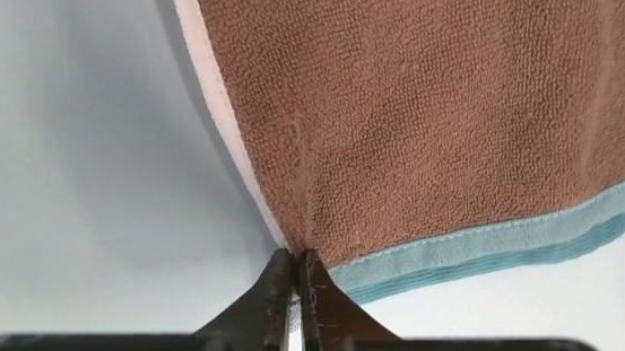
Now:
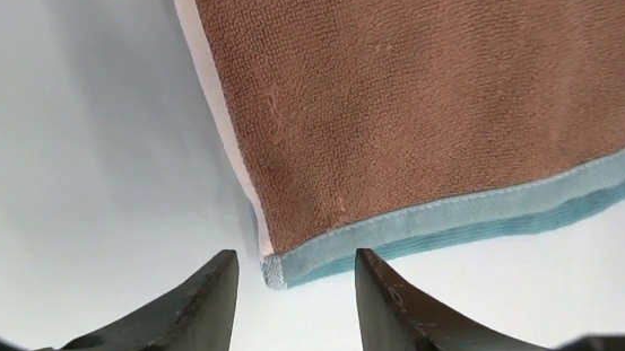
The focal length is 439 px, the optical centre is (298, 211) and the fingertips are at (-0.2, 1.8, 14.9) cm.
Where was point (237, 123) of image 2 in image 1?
[255, 158]
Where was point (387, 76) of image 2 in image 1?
[412, 98]
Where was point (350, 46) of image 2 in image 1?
[376, 66]
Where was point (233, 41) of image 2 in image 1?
[246, 63]
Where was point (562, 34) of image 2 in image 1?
[598, 54]
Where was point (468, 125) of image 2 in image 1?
[494, 150]
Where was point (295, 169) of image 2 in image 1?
[308, 201]
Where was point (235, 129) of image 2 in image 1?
[253, 164]
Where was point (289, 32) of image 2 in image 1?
[310, 50]
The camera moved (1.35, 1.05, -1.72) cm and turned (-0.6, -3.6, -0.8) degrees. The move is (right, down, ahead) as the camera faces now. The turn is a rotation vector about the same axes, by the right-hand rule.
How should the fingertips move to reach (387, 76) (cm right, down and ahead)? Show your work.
Same point in image 1: (412, 98)
Lens distortion: small
Corrected for the turn = (412, 98) rotated by (0.6, 3.6, 0.8) degrees = (444, 93)
Parallax in x = 444 - 387 = 57 px
Pixels from centre = 444 - 298 = 146 px
Depth = (focal length * move right - pixels from centre * move ahead) / parallax = (439 * 1.35 - 146 * (-1.72)) / 57 = (592.65 - (-251.12)) / 57 = 843.77 / 57 = 14.8 cm
Right of the camera = (x - centre x) * depth / focal length = (387 - 298) * 14.8 / 439 = 3.0 cm
Down from the camera = (y - centre y) * depth / focal length = (76 - 211) * 14.8 / 439 = -4.6 cm
Offset = (right, down, depth) - fingertips = (3.0, -4.6, 14.8) - (-0.2, 1.8, 14.9) = (3.2, -6.4, -0.1) cm
Would closing now pinch that exact spot? no
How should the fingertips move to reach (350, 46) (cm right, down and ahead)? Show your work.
Same point in image 1: (376, 66)
Lens distortion: small
Corrected for the turn = (376, 66) rotated by (0.6, 3.6, 0.8) degrees = (407, 60)
Parallax in x = 407 - 350 = 57 px
Pixels from centre = 407 - 298 = 109 px
Depth = (focal length * move right - pixels from centre * move ahead) / parallax = (439 * 1.35 - 109 * (-1.72)) / 57 = (592.65 - (-187.48)) / 57 = 780.13 / 57 = 13.7 cm
Right of the camera = (x - centre x) * depth / focal length = (350 - 298) * 13.7 / 439 = 1.6 cm
Down from the camera = (y - centre y) * depth / focal length = (46 - 211) * 13.7 / 439 = -5.1 cm
Offset = (right, down, depth) - fingertips = (1.6, -5.1, 13.7) - (-0.2, 1.8, 14.9) = (1.8, -6.9, -1.2) cm
Would closing now pinch that exact spot? no
